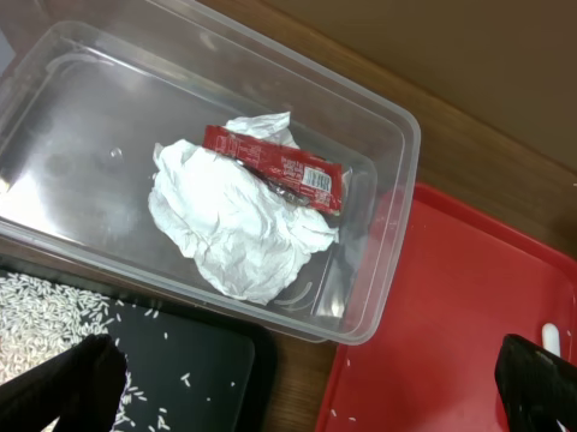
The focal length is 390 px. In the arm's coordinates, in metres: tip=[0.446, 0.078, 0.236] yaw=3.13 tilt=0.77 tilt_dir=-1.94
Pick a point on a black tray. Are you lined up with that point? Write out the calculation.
Black tray: at (218, 347)
Going straight down, the gripper lands at: (212, 329)
Gap right in the picture ≈ 0.005 m
Gap up in the picture ≈ -0.014 m
Picture right, in the arm's axes = (cos(yaw), sin(yaw)) = (cos(3.13), sin(3.13)) = (-1.000, 0.012)
Picture up, in the arm's axes = (-sin(yaw), cos(yaw)) = (-0.012, -1.000)
Move = gap right · picture right + gap up · picture up = 0.005 · (-1.000, 0.012) + (-0.014) · (-0.012, -1.000) = (-0.005, 0.014) m
Goal = tip + move = (0.446, 0.078) + (-0.005, 0.014) = (0.441, 0.092) m
Length of the move = √((-0.005)² + 0.014²) = 0.015 m
Lined up (within 0.02 m)? 0.015 < 0.02, so yes
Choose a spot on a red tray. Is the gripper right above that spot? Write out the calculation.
Red tray: at (485, 283)
Going straight down, the gripper lands at: (212, 329)
Gap right in the picture ≈ 0.283 m
Gap up in the picture ≈ 0.046 m
Picture right, in the arm's axes = (cos(yaw), sin(yaw)) = (cos(3.13), sin(3.13)) = (-1.000, 0.012)
Picture up, in the arm's axes = (-sin(yaw), cos(yaw)) = (-0.012, -1.000)
Move = gap right · picture right + gap up · picture up = 0.283 · (-1.000, 0.012) + 0.046 · (-0.012, -1.000) = (-0.284, -0.043) m
Goal = tip + move = (0.446, 0.078) + (-0.284, -0.043) = (0.162, 0.035) m
Length of the move = √((-0.284)² + (-0.043)²) = 0.287 m
Lined up (within 0.02 m)? 0.287 ≥ 0.02, so no
